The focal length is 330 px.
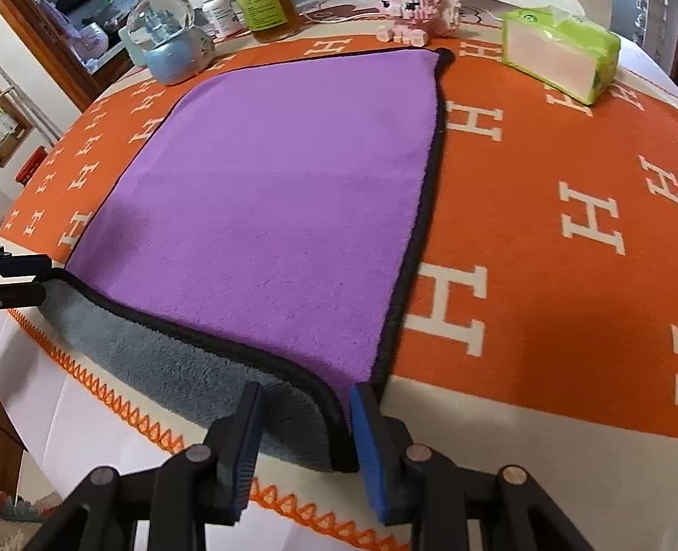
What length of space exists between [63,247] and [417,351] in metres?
0.341

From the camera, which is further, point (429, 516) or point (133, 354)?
point (133, 354)

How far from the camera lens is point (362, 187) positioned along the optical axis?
186mm

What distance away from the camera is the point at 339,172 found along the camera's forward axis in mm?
196

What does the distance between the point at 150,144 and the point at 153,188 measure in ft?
0.288

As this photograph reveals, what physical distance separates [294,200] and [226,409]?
0.409ft

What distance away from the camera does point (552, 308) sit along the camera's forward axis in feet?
0.443

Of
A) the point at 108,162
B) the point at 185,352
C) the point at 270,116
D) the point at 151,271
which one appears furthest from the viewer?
the point at 108,162

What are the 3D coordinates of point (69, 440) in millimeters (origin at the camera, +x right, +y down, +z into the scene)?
(-187, 112, 147)

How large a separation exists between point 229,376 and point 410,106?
21.5 cm

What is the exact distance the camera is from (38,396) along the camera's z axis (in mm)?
170

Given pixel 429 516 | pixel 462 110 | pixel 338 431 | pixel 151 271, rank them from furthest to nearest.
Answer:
pixel 462 110
pixel 151 271
pixel 338 431
pixel 429 516

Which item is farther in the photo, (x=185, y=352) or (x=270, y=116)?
(x=270, y=116)

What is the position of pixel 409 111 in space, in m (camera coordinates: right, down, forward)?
(0.053, -0.119, 0.212)

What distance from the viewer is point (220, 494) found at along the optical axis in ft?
0.186

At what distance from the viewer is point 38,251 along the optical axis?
26.7cm

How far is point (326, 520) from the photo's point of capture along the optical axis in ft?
0.359

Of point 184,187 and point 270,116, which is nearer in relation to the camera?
point 184,187

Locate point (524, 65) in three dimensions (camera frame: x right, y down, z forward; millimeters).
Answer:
(181, -204, 228)

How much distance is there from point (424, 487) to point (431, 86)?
0.261 meters

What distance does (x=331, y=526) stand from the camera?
0.108 m

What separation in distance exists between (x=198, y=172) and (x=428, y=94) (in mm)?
188

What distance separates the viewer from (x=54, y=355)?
0.183 m
